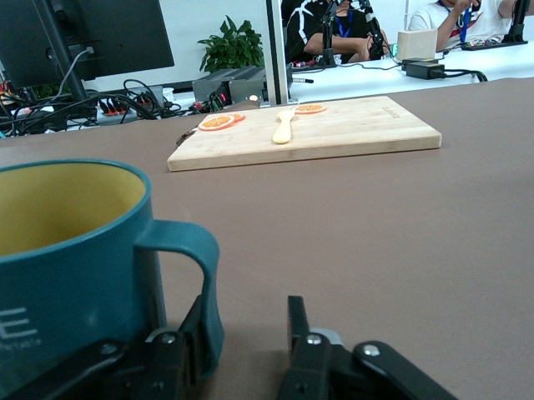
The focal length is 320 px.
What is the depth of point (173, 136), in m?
0.565
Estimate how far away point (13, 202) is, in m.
0.151
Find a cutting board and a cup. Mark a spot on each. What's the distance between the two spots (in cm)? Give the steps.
Cutting board: at (371, 125), depth ≈ 42.9 cm
Cup: at (82, 237), depth ≈ 9.4 cm
Gap in the image plane ≈ 22.2 cm
Depth gap = 42.9 − 9.4 = 33.5 cm
Distance = √(gap in the image plane² + depth gap²) = √(22.2² + 33.5²) = 40.2 cm
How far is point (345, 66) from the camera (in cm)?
121.3
